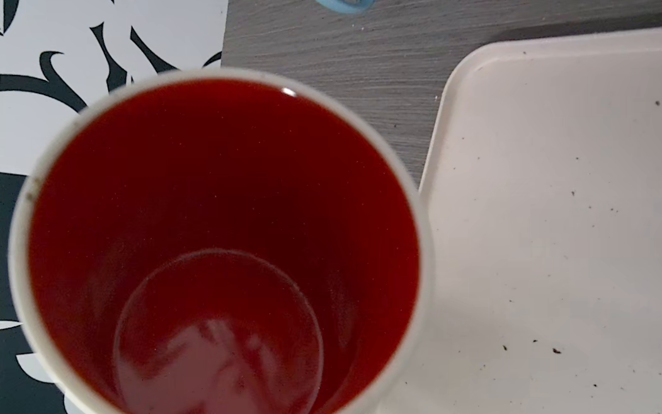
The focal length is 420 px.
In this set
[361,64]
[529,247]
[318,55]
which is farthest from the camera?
[318,55]

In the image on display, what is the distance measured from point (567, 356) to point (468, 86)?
209 millimetres

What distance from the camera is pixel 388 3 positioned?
458 millimetres

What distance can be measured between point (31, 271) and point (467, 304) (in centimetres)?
34.6

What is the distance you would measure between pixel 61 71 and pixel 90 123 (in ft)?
2.007

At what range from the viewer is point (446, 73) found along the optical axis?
0.407 meters

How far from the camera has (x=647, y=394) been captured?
0.284 m

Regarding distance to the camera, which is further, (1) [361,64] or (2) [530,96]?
(1) [361,64]

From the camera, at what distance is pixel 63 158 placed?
0.263 ft

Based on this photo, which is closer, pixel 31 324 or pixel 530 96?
pixel 31 324

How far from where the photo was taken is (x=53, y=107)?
572 mm

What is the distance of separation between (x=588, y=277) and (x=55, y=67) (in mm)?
651

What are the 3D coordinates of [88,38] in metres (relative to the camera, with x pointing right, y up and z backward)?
(-0.348, 0.223, -0.595)

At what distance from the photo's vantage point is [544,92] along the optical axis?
0.349 metres

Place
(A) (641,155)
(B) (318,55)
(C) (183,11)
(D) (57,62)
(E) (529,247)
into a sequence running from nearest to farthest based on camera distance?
(A) (641,155)
(E) (529,247)
(B) (318,55)
(D) (57,62)
(C) (183,11)

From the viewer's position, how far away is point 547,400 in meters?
0.319

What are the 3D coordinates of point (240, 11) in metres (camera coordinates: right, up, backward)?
(-0.136, 0.257, -0.641)

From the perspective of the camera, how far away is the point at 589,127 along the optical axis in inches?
12.89

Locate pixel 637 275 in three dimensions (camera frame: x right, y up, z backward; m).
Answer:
(0.187, -0.044, -0.298)

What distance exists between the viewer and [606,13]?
1.091 feet

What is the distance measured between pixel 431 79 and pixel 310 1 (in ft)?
0.670

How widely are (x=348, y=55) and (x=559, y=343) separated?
32.8 centimetres

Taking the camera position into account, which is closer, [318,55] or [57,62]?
[318,55]
